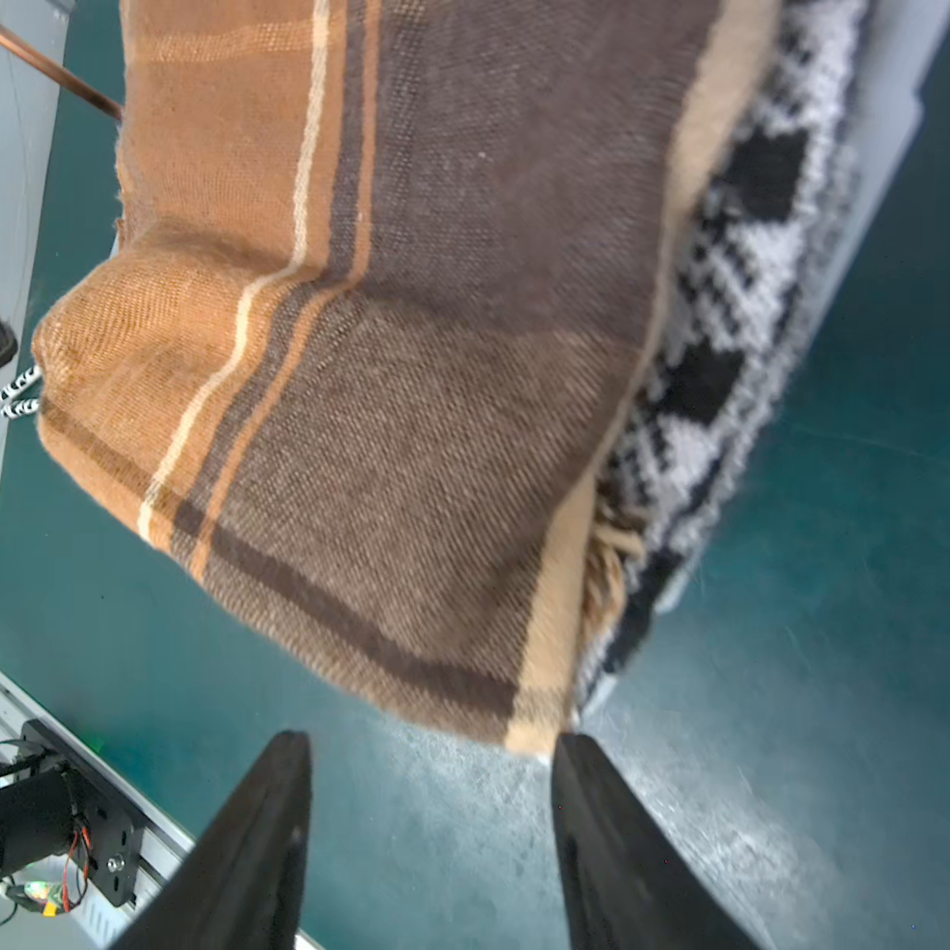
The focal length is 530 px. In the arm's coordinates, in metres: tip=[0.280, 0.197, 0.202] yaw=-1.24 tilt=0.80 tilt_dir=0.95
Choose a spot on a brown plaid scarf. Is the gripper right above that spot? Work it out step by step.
Brown plaid scarf: at (347, 358)
Where the gripper would land: (494, 718)
Offset right in the picture ≈ -0.043 m
Offset up in the picture ≈ 0.093 m
Picture right, in the arm's axes = (cos(yaw), sin(yaw)) = (cos(-1.24), sin(-1.24)) = (0.325, -0.946)
Picture up, in the arm's axes = (-sin(yaw), cos(yaw)) = (0.946, 0.325)
Move = offset right · picture right + offset up · picture up = -0.043 · (0.325, -0.946) + 0.093 · (0.946, 0.325) = (0.074, 0.071) m
Goal = tip + move = (0.280, 0.197) + (0.074, 0.071) = (0.354, 0.268) m
Length of the move = √(0.074² + 0.071²) = 0.103 m
Lined up (within 0.02 m)? 0.103 ≥ 0.02, so no
